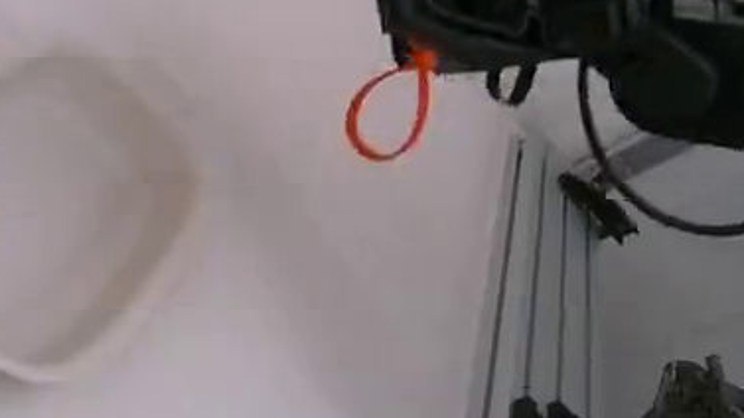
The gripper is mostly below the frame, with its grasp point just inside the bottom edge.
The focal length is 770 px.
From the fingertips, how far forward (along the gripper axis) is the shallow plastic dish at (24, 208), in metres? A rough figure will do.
In the pointing direction, the distance still to close between the jaws and the shallow plastic dish at (24, 208) is 0.28 metres.

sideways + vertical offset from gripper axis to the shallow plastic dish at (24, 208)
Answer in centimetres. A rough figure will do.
In the tool frame, pointing the fingers straight at the shallow plastic dish at (24, 208) calls for a shift of 14 centimetres to the left and 15 centimetres down.

